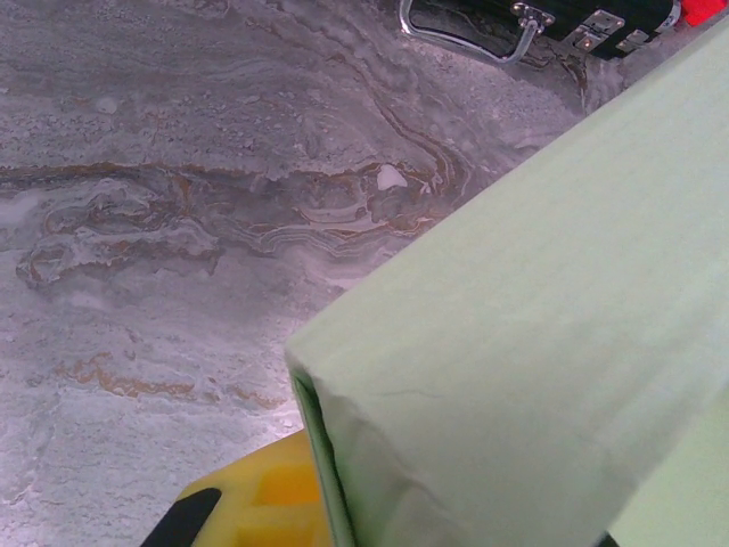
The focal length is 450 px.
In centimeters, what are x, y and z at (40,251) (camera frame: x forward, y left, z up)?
(24.5, 18.2, 1.3)

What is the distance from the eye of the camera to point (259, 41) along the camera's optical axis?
29.4 centimetres

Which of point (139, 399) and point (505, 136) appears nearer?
point (139, 399)

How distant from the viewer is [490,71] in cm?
34.7

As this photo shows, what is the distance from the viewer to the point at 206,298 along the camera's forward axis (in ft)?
0.878

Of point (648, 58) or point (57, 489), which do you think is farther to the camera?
point (648, 58)

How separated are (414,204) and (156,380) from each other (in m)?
0.198

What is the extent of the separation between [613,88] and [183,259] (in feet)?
1.229

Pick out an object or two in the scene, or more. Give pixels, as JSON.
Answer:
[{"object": "card", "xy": [535, 342]}]

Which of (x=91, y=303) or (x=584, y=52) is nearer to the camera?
(x=91, y=303)

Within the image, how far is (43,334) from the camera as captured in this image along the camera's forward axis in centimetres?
24.1

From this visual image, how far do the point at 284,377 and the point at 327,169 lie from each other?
0.453 feet

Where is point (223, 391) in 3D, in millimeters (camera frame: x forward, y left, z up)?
(265, 87, -70)

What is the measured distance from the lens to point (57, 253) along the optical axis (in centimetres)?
24.7

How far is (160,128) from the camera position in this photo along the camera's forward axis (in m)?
0.270

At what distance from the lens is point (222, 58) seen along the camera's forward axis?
0.938ft

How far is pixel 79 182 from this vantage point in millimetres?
254

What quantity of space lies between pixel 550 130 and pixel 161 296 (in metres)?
0.313
